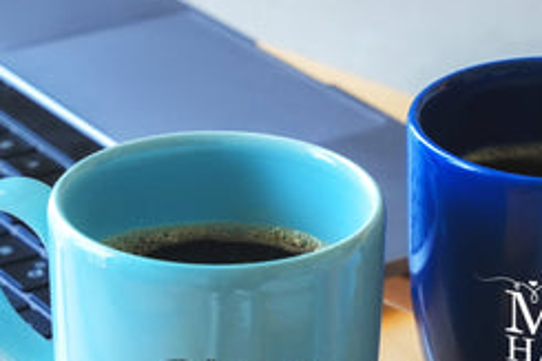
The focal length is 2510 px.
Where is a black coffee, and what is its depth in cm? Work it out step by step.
Location: (215, 242)
Opposite edges: (107, 242), (317, 244)
Span in the image = √((317 - 107)² + (244 - 242)²) = 210 px
True span ≈ 5.4 cm
Distance from the camera = focal length × true span / span in the image = 2510 × 5.4 / 210 = 64.5 cm
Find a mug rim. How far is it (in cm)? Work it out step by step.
Location: (217, 140)
Opposite edges: (54, 193), (381, 202)
Span in the image = √((381 - 54)² + (202 - 193)²) = 327 px
True span ≈ 8.2 cm
Distance from the camera = focal length × true span / span in the image = 2510 × 8.2 / 327 = 62.9 cm
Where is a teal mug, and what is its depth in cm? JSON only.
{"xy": [200, 346], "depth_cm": 59.4}
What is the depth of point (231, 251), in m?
0.641
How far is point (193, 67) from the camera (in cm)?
91.6
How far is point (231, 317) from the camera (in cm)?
59.0
